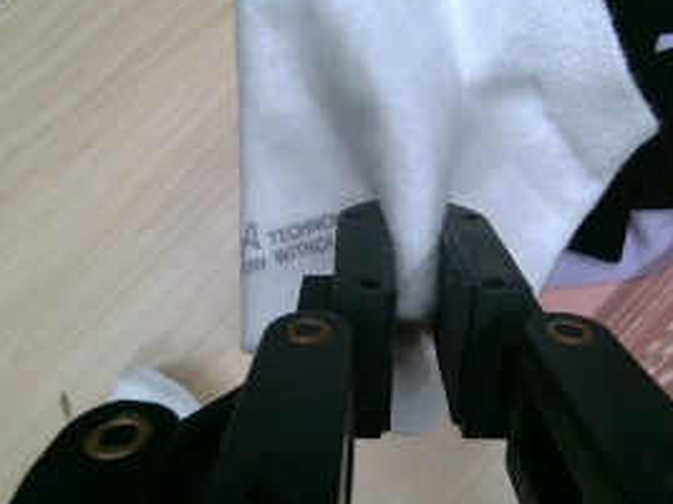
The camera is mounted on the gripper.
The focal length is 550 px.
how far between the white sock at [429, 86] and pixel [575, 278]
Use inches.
The distance is about 8.1in.
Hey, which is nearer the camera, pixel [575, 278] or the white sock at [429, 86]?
The white sock at [429, 86], by the look of it.
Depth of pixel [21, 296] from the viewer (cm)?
I'd estimate 32.1cm.
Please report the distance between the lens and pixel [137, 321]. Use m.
Maybe 0.311m.
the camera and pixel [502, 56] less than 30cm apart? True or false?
True
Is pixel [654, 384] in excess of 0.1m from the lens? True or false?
False
